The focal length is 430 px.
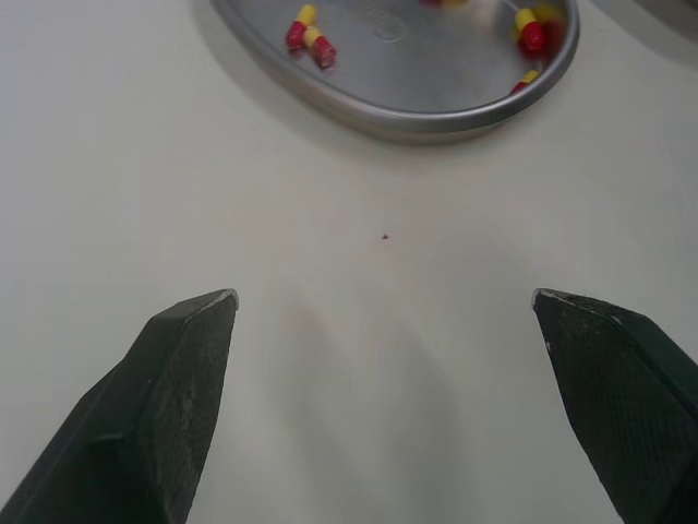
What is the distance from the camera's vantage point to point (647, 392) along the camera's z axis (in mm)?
64

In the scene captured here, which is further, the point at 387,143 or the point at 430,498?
the point at 387,143

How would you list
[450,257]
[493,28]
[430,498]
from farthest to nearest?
[493,28], [450,257], [430,498]

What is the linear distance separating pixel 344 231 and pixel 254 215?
3.4 cm

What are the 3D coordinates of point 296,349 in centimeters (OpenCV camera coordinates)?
(-1.9, 3.0, 14.8)

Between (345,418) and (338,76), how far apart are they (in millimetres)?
137

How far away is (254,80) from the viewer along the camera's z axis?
0.608ft

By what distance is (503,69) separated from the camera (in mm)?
181

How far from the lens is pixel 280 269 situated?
15.7 centimetres

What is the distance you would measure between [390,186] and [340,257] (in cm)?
3.5

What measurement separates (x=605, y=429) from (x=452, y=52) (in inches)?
6.44

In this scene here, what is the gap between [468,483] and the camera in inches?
5.14

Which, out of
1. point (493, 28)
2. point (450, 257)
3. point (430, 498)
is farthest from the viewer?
point (493, 28)

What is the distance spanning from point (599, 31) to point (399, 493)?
210 millimetres

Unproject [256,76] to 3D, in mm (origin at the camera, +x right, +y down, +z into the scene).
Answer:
(-41, -81, 186)

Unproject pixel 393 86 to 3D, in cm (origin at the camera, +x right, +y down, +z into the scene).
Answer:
(1.8, -7.4, 18.1)

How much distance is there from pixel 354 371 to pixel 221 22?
16.7cm

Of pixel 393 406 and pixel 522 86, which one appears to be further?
pixel 522 86

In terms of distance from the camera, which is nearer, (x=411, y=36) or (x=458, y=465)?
(x=458, y=465)

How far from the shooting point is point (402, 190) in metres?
0.166

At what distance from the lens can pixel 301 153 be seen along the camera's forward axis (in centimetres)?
17.2

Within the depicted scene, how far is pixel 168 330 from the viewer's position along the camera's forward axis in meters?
0.071

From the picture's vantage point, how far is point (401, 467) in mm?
135
